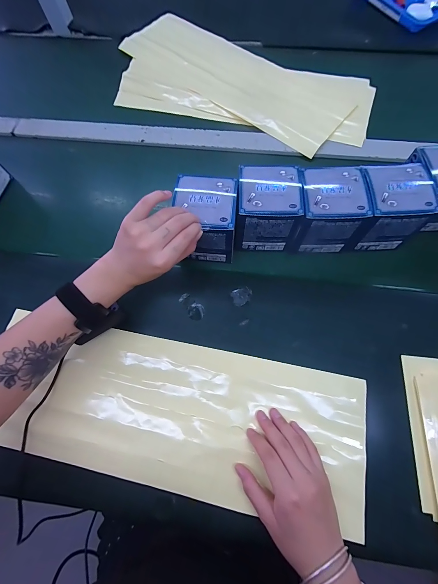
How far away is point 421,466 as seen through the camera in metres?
0.30

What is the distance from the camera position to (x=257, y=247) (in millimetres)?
399

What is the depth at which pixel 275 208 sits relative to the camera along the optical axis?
0.33 meters

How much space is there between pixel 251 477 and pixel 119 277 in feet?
0.86

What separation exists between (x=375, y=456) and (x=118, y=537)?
1.331 ft

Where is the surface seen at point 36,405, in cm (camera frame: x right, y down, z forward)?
(-22.5, 14.0, 32.5)

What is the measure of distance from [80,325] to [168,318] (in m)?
0.12

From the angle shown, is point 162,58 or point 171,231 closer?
point 171,231

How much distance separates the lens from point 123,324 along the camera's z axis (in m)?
0.36

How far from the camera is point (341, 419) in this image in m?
0.32

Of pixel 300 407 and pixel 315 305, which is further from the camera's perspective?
pixel 315 305

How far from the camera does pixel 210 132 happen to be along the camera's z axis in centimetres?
49.6

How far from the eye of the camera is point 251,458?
0.30 metres

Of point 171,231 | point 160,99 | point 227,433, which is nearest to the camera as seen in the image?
point 171,231

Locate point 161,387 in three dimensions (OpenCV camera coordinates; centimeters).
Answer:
(-7.3, 12.2, 33.7)

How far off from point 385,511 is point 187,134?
620 mm

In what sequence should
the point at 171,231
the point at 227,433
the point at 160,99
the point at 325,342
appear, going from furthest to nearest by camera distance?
the point at 160,99 → the point at 325,342 → the point at 227,433 → the point at 171,231

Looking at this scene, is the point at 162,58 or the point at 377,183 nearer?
the point at 377,183

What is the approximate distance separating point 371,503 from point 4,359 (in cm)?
40.6

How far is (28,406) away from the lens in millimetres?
316

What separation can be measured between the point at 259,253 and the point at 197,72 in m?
0.43

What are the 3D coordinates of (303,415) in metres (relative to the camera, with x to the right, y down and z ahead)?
(0.103, 0.150, 0.321)

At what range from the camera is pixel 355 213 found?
32.5cm
